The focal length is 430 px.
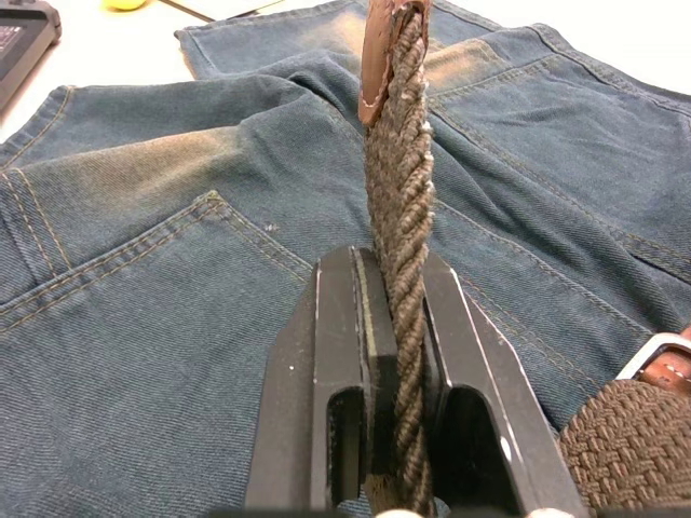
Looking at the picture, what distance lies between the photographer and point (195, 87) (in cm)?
29.2

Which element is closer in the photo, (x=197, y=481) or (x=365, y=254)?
(x=365, y=254)

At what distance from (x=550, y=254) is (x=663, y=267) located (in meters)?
0.053

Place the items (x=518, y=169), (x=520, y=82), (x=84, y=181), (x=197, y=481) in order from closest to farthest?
(x=197, y=481) → (x=84, y=181) → (x=518, y=169) → (x=520, y=82)

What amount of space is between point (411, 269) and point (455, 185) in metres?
0.209

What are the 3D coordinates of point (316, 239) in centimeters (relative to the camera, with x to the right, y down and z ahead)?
(-1.3, -1.0, 22.5)

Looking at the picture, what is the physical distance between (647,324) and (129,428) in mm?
225

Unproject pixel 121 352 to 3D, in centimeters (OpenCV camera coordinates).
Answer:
(-9.2, 4.0, 17.8)

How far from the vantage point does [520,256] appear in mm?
225

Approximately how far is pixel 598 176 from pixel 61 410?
0.317 metres

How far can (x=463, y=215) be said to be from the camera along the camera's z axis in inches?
9.55

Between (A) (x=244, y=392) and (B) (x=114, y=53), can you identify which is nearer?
(A) (x=244, y=392)

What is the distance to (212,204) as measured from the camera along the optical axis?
222 mm

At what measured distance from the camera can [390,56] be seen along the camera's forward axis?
71mm

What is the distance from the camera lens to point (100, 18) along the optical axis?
0.447 m

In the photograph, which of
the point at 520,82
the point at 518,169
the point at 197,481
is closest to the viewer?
the point at 197,481

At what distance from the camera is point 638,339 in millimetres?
185

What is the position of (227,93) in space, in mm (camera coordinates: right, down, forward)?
(-78, -111, 288)

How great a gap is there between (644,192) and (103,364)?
0.311 meters

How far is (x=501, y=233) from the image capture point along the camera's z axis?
23.7cm

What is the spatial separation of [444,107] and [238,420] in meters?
0.263

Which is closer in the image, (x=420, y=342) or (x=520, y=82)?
(x=420, y=342)

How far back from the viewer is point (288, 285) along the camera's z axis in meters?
0.206
